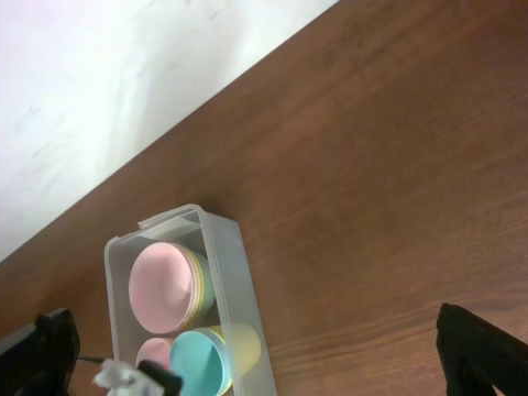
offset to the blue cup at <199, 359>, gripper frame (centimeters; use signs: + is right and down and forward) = -6, 26, 21
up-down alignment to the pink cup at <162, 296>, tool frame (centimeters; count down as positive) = 26
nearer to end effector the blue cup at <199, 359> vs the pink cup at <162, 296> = blue cup
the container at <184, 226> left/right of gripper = left
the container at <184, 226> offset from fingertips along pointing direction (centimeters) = 36
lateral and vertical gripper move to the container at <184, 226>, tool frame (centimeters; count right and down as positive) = -9, 17
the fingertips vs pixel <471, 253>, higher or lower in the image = lower
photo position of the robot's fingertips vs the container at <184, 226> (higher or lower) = lower
